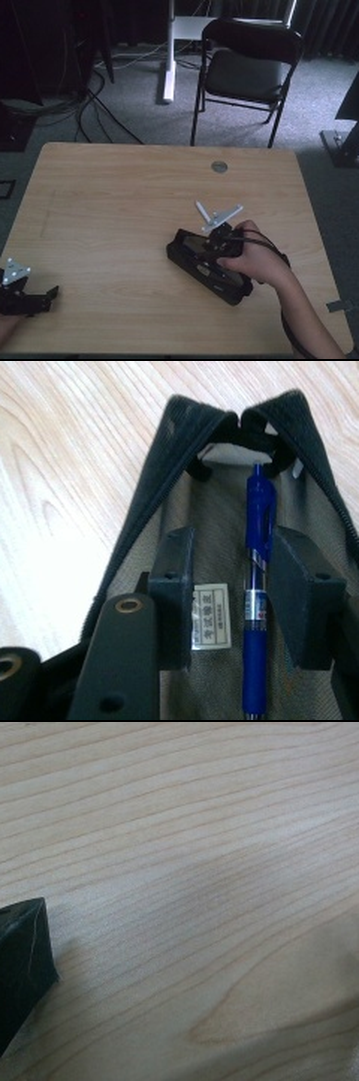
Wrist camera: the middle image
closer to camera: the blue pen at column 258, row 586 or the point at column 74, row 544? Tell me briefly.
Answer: The blue pen at column 258, row 586 is closer.
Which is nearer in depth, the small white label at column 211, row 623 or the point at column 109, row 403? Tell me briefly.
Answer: Pretty sure it's the small white label at column 211, row 623.
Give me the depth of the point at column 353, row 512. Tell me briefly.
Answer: Roughly 0.181 meters.
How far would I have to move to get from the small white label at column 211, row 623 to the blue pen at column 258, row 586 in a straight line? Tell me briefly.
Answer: Approximately 0.032 meters.
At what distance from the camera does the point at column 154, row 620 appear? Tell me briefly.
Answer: Somewhere near 0.067 meters.
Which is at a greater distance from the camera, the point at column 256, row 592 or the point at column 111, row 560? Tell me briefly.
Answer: The point at column 256, row 592, it's more distant.
